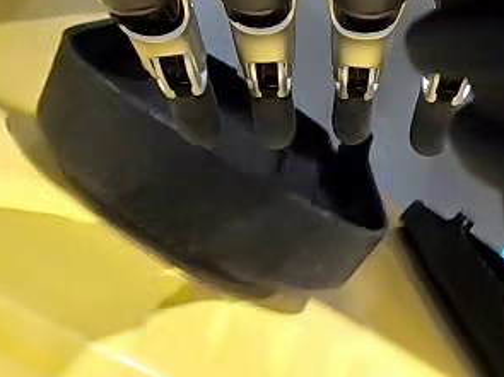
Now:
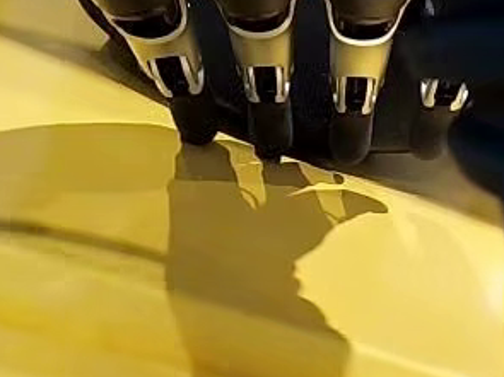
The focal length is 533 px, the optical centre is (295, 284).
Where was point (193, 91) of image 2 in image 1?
on the gripper
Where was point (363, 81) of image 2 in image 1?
on the gripper
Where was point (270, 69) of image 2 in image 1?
on the gripper
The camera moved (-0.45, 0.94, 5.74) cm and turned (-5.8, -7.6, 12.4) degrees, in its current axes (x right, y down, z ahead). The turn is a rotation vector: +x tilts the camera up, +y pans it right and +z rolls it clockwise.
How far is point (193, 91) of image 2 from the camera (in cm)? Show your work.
Same point in image 1: it moves with the camera, so can't triangulate
Estimated depth ≈ 15.5 cm
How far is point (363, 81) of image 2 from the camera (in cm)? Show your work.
Same point in image 1: it moves with the camera, so can't triangulate
Estimated depth ≈ 15.7 cm
